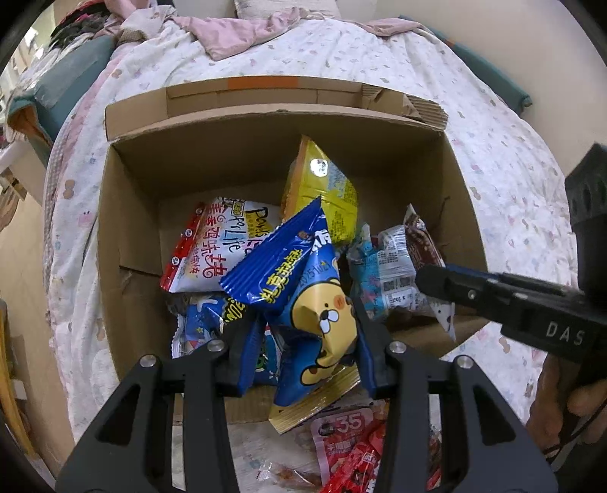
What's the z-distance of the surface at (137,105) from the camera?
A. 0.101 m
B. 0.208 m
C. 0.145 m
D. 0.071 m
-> C
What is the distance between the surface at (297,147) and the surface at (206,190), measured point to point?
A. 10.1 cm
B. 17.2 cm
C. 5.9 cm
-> A
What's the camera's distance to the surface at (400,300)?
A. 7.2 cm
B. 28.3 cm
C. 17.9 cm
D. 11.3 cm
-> C
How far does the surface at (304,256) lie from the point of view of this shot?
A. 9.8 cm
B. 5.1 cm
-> A
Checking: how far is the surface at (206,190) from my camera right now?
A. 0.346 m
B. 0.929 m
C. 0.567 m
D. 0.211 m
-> D
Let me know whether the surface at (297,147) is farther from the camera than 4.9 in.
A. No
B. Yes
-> B
